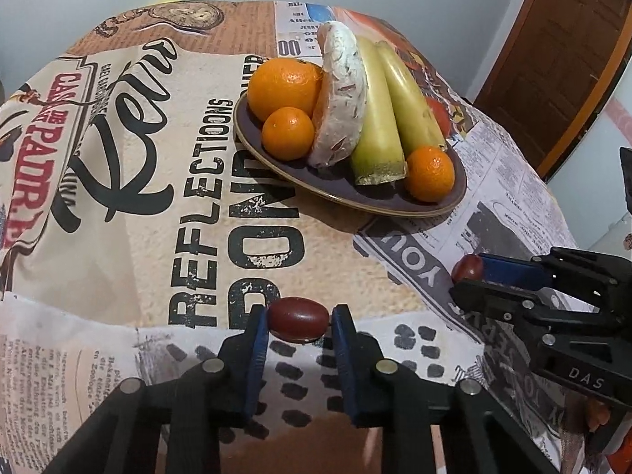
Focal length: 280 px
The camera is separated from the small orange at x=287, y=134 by 15.7 cm.
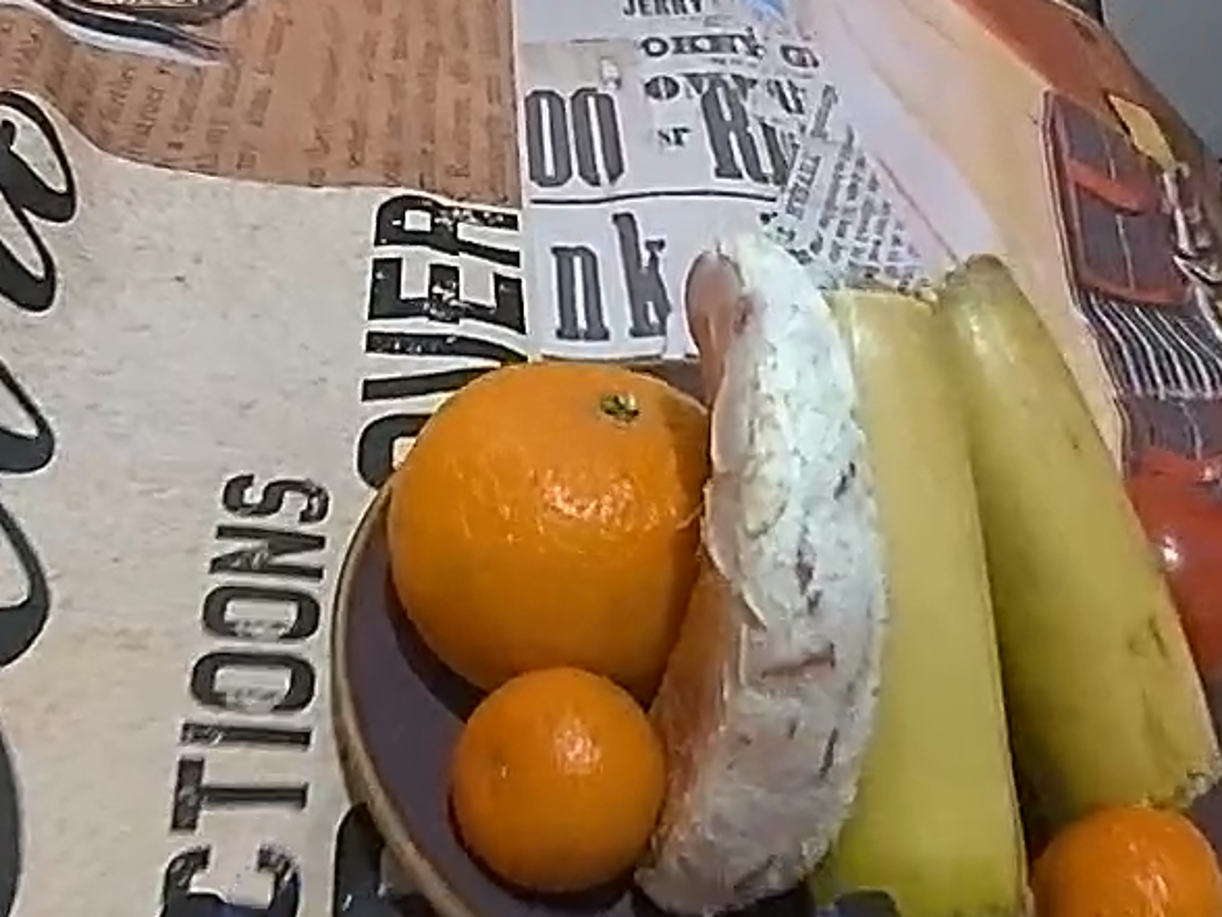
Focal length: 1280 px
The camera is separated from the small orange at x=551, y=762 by 18.7 cm.
